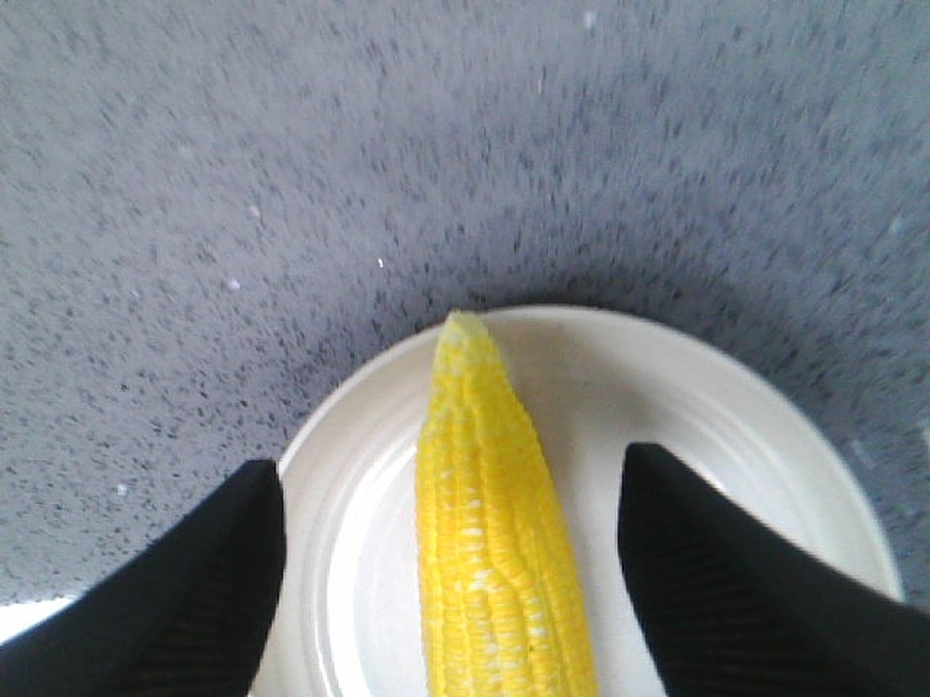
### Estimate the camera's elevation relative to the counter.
It's 25.1 centimetres up.

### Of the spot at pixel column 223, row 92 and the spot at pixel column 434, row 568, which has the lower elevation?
The spot at pixel column 223, row 92 is lower.

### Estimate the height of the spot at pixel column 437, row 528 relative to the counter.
It's 5.1 centimetres up.

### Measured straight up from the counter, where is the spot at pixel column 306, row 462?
It's 2.5 centimetres up.

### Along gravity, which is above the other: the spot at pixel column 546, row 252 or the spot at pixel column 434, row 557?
It's the spot at pixel column 434, row 557.

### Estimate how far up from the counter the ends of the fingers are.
The drop is 13.1 centimetres.

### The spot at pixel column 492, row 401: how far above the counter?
It's 4.7 centimetres up.

